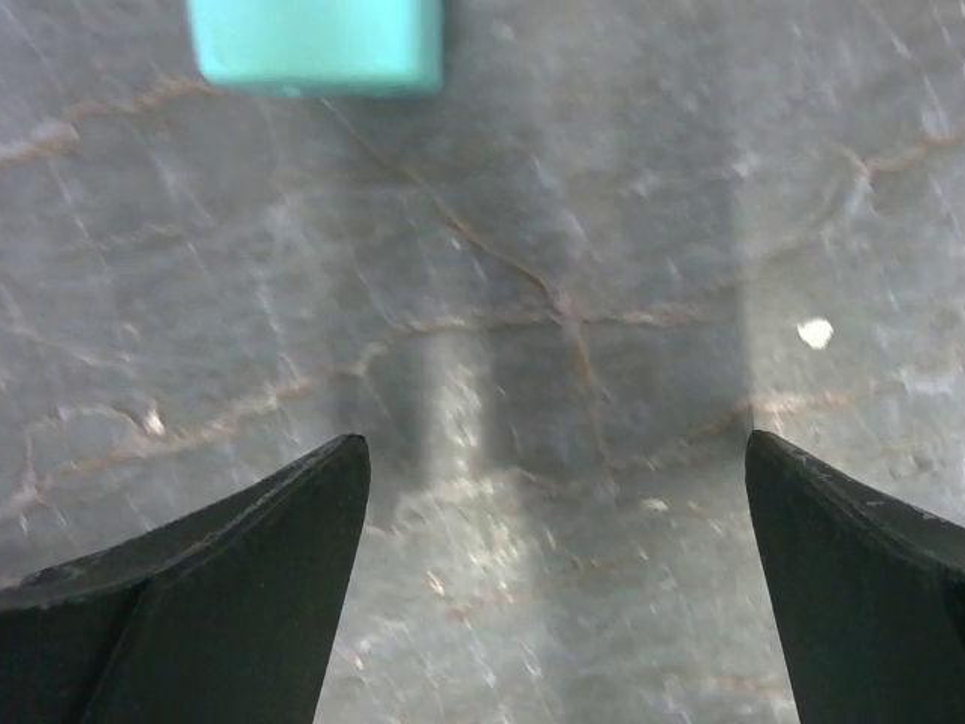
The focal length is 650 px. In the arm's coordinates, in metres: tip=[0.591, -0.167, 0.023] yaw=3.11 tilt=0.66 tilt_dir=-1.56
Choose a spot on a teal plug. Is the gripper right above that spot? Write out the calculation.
Teal plug: pixel (275, 46)
Spot straight below the gripper: (556, 437)
Error right in the image ≈ -0.047 m
Error up in the image ≈ 0.080 m
Image right, in the arm's axes = (cos(yaw), sin(yaw)) = (cos(3.11), sin(3.11)) = (-1.000, 0.032)
Image up, in the arm's axes = (-sin(yaw), cos(yaw)) = (-0.032, -1.000)
Move = error right · image right + error up · image up = -0.047 · (-1.000, 0.032) + 0.080 · (-0.032, -1.000) = (0.044, -0.082) m
Target = tip + move = (0.591, -0.167) + (0.044, -0.082) = (0.635, -0.249) m
Distance to move = √(0.044² + (-0.082)²) = 0.093 m
Lined up (within 0.02 m)? 0.093 ≥ 0.02, so no
